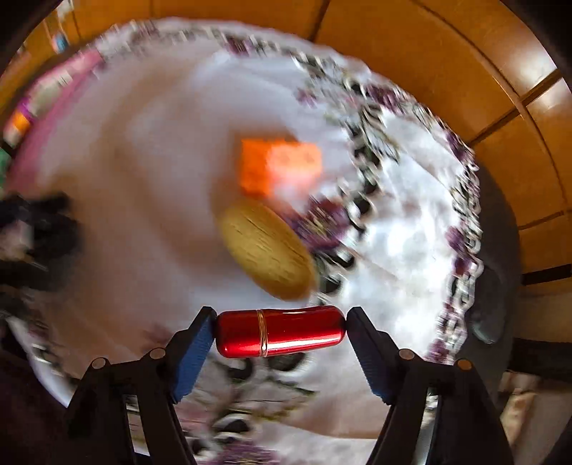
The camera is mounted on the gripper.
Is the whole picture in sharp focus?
No, much of it is blurry

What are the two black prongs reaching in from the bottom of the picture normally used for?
gripping and picking things up

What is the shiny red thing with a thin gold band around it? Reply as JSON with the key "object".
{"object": "lipstick-like tube or case"}

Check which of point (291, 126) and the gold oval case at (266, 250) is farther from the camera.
point (291, 126)

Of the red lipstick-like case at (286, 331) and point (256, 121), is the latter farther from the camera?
yes

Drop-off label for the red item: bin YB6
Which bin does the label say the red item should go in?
The red item should go in bin YB6.

